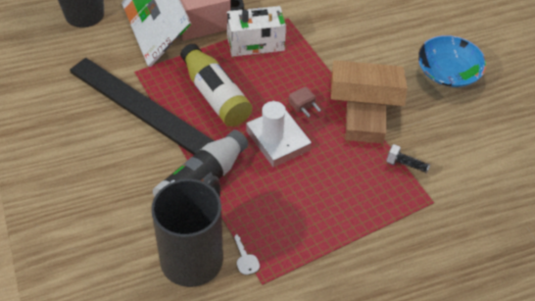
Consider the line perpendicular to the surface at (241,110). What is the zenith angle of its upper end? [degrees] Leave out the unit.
90
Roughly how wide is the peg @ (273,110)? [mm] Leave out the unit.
30
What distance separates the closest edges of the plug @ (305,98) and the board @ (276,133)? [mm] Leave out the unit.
18
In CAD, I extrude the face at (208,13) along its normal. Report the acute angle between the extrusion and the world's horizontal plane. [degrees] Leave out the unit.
0
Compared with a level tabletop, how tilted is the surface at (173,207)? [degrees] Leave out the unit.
90
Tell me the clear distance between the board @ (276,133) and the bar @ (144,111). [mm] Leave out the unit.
50
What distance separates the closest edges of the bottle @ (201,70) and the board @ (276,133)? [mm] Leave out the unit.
15
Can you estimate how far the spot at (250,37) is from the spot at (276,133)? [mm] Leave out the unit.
190
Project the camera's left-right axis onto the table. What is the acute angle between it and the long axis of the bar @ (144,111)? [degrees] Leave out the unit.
38
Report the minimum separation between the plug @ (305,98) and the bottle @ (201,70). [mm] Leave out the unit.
59
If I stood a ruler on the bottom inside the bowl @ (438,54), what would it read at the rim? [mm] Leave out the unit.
25
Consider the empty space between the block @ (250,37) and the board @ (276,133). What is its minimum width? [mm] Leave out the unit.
127
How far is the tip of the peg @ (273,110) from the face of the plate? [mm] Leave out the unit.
53
